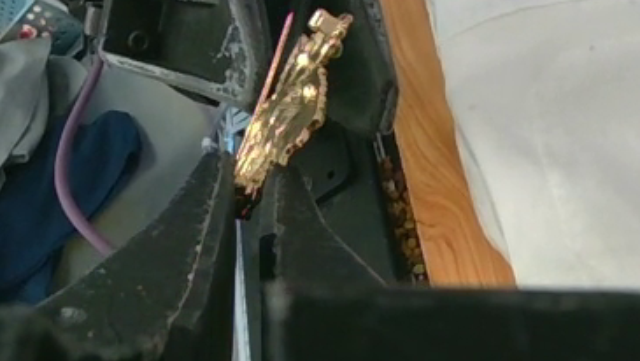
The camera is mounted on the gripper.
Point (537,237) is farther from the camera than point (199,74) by 116 mm.
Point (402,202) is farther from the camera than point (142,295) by 391 mm.
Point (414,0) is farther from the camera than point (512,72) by 161 mm.
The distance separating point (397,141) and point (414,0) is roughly 108 mm.
